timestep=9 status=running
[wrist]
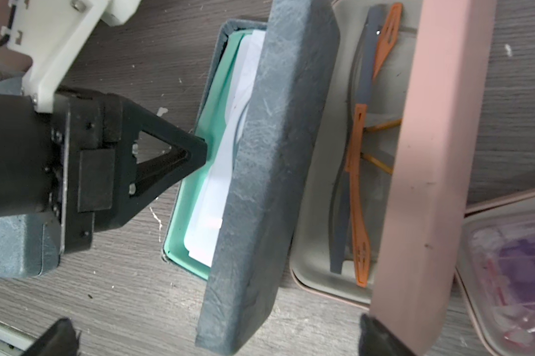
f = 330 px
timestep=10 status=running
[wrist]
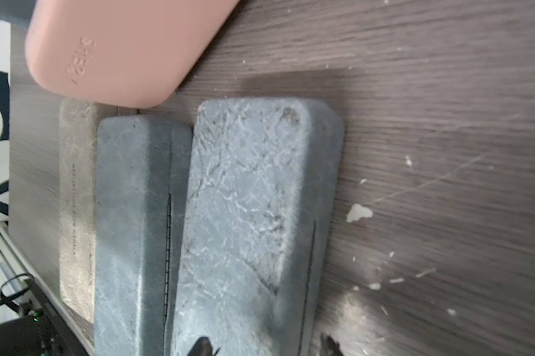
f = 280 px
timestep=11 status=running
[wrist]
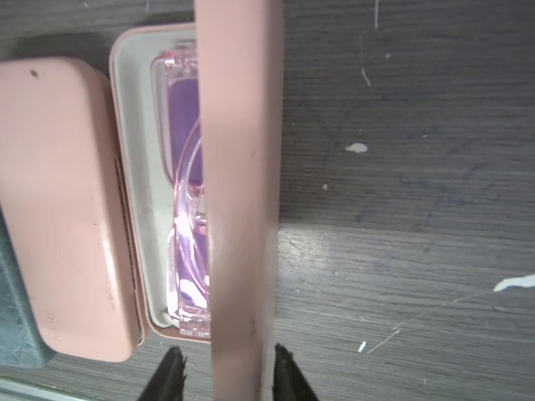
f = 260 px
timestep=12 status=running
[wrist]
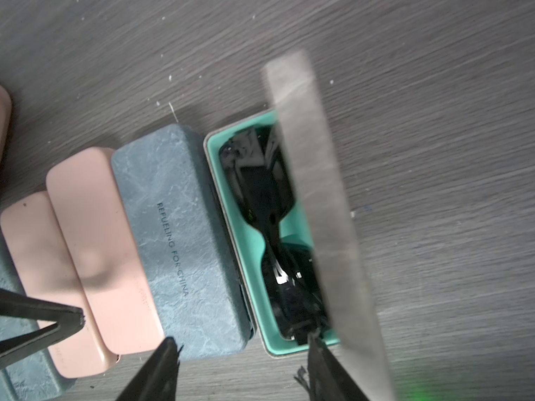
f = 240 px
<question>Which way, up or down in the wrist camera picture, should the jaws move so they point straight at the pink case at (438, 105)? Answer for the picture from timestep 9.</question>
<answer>Up</answer>
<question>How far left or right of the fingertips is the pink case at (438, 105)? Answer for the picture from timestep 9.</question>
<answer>6.9 centimeters right</answer>
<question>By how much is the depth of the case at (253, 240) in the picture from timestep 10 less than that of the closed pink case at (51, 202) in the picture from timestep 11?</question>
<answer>2.3 centimeters</answer>
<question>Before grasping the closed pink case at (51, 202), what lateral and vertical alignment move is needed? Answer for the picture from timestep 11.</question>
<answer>9.5 centimeters left; 3.1 centimeters up</answer>
